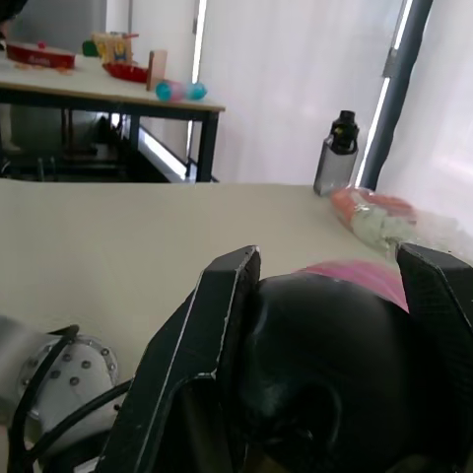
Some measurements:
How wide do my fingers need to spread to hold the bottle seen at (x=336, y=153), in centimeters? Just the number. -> 8.7
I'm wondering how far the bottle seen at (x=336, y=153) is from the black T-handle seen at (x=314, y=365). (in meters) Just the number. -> 0.888
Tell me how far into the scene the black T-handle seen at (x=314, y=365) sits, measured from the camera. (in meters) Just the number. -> 0.063
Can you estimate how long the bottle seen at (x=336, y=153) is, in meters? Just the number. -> 0.205
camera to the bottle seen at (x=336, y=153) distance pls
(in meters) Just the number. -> 0.917
